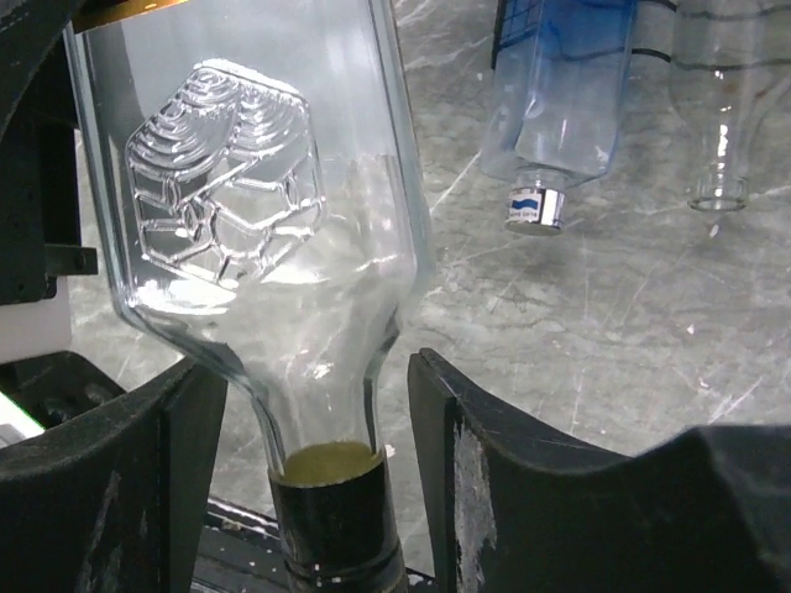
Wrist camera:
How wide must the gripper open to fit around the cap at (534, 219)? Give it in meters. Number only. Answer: 0.029
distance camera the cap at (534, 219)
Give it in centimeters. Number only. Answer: 30.6
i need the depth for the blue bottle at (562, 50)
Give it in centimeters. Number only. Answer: 30.0
